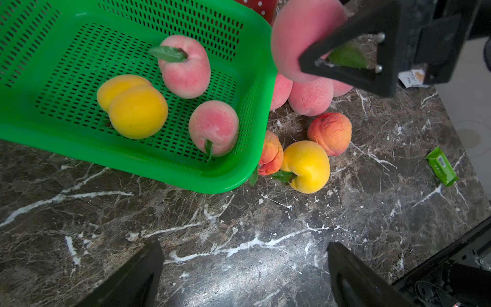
The Euclidean distance from the gripper fingertips to the stem at pixel (183, 53) is 9.8 in.
Lining my fingers up with the orange peach at pixel (330, 133) takes a sideways move of 6.0 in to the right.
To bring the tool in line with the orange-red peach at pixel (271, 154), nudge it right.
Right now, the yellow peach at pixel (305, 170) is 7.8 in from the gripper tips.
The forward offset of the orange peach at pixel (330, 133) from the gripper's fingertips along the approach axis is 8.6 in.
Ignoring sideways offset, the orange-red peach at pixel (271, 154) is ahead of the fingertips along the gripper's axis by 6.6 in.
